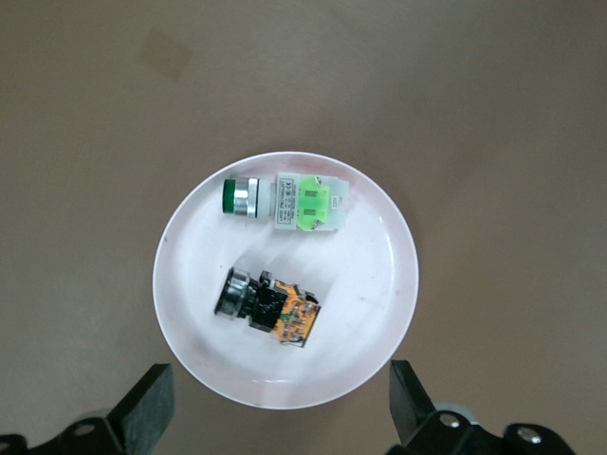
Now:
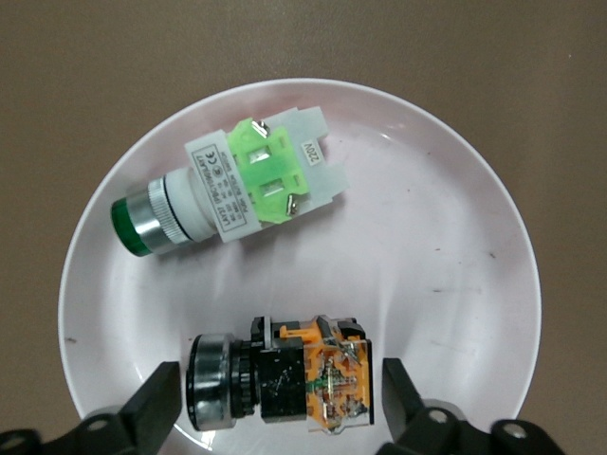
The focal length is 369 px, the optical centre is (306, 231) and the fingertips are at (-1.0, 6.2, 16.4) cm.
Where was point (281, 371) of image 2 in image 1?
[272, 302]
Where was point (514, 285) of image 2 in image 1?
[400, 312]
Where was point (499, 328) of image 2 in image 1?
[383, 331]
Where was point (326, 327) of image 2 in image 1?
[298, 291]
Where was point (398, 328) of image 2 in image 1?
[333, 309]
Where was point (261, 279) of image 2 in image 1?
[274, 251]
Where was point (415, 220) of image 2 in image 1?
[368, 257]
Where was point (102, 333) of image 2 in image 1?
[177, 242]
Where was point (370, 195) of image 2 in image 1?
[351, 234]
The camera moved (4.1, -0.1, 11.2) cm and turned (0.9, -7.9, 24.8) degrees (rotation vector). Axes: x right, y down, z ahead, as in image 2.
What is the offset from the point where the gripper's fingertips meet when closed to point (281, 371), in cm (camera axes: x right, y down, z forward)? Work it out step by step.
In image 1: (272, 302)
Lens distortion: small
Without the rotation = (272, 302) rotated by (-0.9, 7.9, -24.8) degrees = (356, 305)
Disparity in x = 356 - 281 = 75 px
Pixels from centre = 356 - 306 = 50 px
Depth = (focal length * move right - pixels from centre * move ahead) / disparity = (369 * 4.1 - 50 * 11.2) / 75 = (1512.9 - 560) / 75 = 952.9 / 75 = 12.7 cm
Right of the camera = (x - centre x) * depth / focal length = (281 - 306) * 12.7 / 369 = -0.9 cm
Down from the camera = (y - centre y) * depth / focal length = (371 - 231) * 12.7 / 369 = 4.8 cm
Offset = (right, down, depth) - fingertips = (-0.9, 4.8, 12.7) - (-1.0, 6.2, 16.4) = (0.1, -1.4, -3.7) cm
If I closed now, would that point be between the fingertips? maybe
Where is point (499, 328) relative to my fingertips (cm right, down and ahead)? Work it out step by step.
In image 1: (383, 331)
Lens distortion: small
Without the rotation = (383, 331) rotated by (-0.9, 7.9, -24.8) degrees = (476, 287)
Disparity in y = 287 - 328 = -41 px
Pixels from centre = 287 - 231 = 56 px
Depth = (focal length * move down - pixels from centre * move ahead) / disparity = (369 * (-0.1) - 56 * 11.2) / (-41) = (-36.9 - 627.2) / (-41) = -664.1 / (-41) = 16.2 cm
Right of the camera = (x - centre x) * depth / focal length = (499 - 306) * 16.2 / 369 = 8.5 cm
Down from the camera = (y - centre y) * depth / focal length = (328 - 231) * 16.2 / 369 = 4.3 cm
Offset = (right, down, depth) - fingertips = (8.5, 4.3, 16.2) - (-1.0, 6.2, 16.4) = (9.5, -1.9, -0.2) cm
If I closed now, would that point be between the fingertips? no
